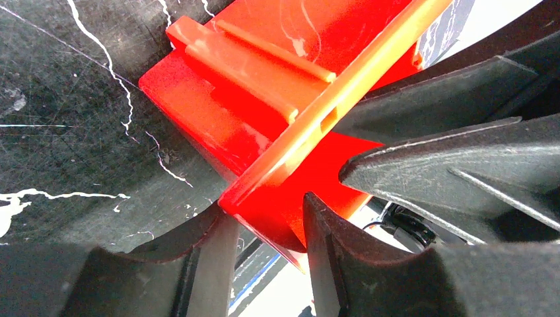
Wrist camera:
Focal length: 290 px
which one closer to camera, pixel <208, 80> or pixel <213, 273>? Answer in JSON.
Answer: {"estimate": "pixel <213, 273>"}
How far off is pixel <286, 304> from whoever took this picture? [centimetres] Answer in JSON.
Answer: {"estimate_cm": 59.3}
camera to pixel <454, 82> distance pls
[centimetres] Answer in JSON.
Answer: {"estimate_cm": 10.9}
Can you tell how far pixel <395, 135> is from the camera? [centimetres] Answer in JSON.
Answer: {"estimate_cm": 13.0}
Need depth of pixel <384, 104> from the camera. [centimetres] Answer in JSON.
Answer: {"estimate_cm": 11.7}
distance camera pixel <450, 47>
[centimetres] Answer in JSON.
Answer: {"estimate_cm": 42.2}
